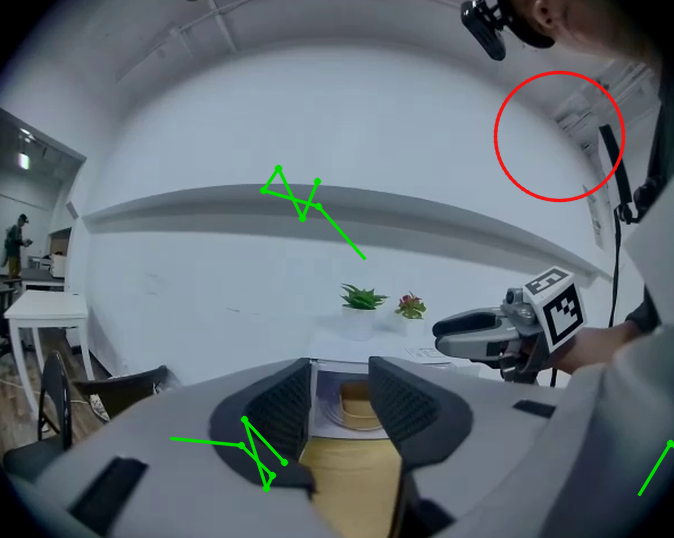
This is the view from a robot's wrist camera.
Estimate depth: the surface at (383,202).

0.626 m.

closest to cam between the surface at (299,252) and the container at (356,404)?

The container at (356,404).

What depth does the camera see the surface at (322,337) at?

0.496 m.

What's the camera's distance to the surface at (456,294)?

0.675 m.

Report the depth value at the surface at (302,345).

0.665 m.

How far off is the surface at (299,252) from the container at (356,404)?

0.592 m.

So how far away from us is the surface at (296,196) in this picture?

0.663 m.

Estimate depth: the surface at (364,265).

0.695 m.

